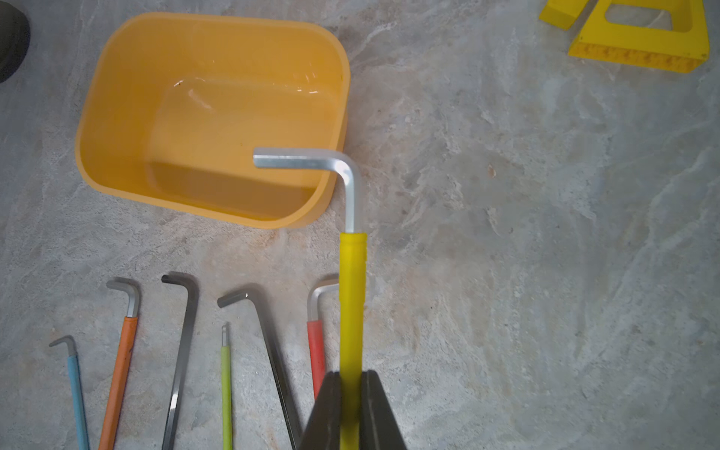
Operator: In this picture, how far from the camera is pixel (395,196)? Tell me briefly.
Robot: Somewhere near 9.9 inches.
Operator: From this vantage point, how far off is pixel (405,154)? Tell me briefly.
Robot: 10.0 inches.
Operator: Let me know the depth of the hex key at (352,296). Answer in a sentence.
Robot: I'd estimate 3.7 inches.
